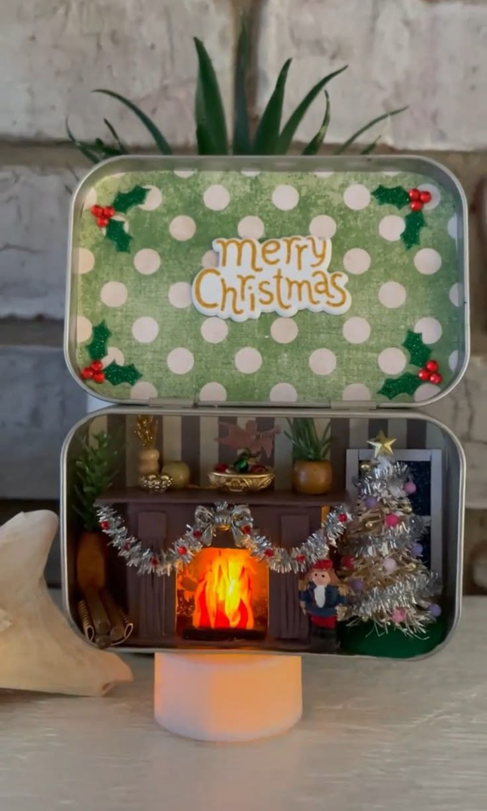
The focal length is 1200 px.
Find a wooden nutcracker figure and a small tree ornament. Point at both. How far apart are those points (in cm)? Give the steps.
Wooden nutcracker figure: pixel (323, 605), depth ≈ 28.8 cm
Small tree ornament: pixel (389, 550), depth ≈ 29.5 cm
Gap across the image ≈ 2.1 cm
Depth gap = 29.5 - 28.8 = 0.7 cm
Total distance = sqrt(gap across the image^2 + depth gap^2) = sqrt(2.1^2 + 0.7^2) = 2.2 cm
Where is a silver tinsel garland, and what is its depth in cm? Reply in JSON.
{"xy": [238, 533], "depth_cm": 28.8}
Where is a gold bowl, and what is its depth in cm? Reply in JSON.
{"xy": [241, 481], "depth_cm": 29.2}
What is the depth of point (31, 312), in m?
0.382
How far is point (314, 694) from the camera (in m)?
0.317
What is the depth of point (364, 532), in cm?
29.7
